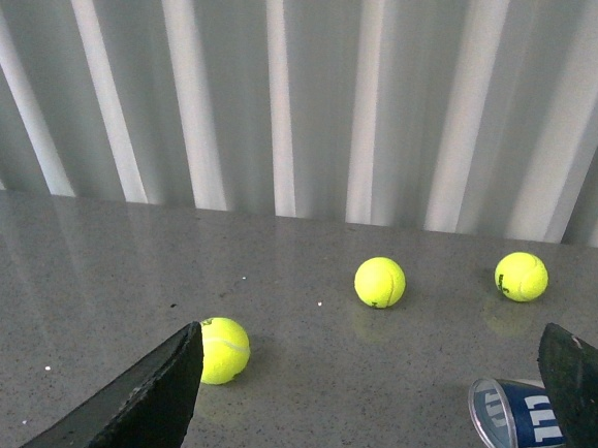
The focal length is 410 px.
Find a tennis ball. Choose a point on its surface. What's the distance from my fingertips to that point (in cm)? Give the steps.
Where the fingertips would meet: at (366, 340), depth: about 10.2 cm
Tennis ball: at (379, 283), depth: about 52.5 cm
Ahead = object depth - fingertip depth = 52.5 - 10.2 = 42.3 cm
Right of the fingertips: about 5.4 cm
Down from the fingertips: about 1.6 cm
Distance = sqrt(ahead^2 + right^2 + down^2) = sqrt(42.3^2 + 5.4^2 + 1.6^2) = 42.7 cm
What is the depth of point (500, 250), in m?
0.715
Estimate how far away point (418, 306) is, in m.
0.566
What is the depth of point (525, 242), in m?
0.745
